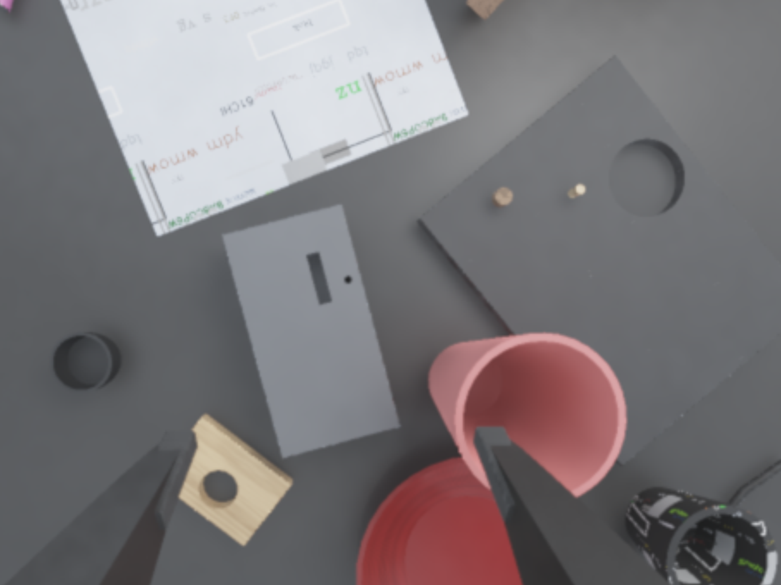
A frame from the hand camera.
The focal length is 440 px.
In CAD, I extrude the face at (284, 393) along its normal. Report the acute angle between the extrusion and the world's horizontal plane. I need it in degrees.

90 degrees

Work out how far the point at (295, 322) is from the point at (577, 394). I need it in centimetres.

14.7 cm

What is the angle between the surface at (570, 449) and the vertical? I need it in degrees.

6 degrees

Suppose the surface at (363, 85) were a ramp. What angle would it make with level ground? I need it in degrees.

0 degrees

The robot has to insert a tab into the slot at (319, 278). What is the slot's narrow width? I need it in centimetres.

0.8 cm

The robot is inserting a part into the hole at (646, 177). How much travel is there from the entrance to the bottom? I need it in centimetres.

0.8 cm

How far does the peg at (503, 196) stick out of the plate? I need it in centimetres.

0.6 cm

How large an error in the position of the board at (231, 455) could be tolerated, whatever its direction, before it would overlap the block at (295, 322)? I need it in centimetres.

1.7 cm

